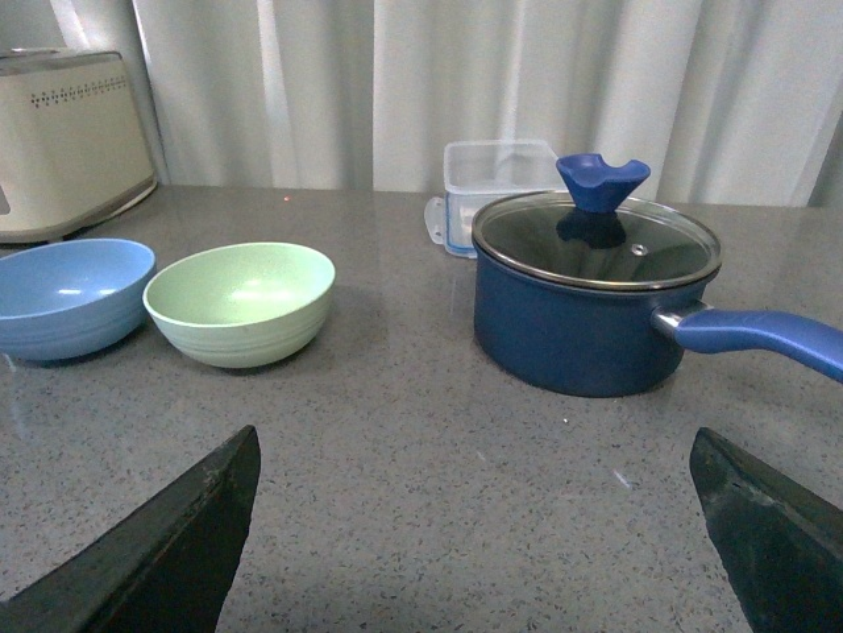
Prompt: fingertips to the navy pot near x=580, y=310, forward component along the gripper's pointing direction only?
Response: 19.1 cm

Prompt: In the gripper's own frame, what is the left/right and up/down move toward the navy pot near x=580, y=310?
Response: 8.3 cm to the right, 7.6 cm down

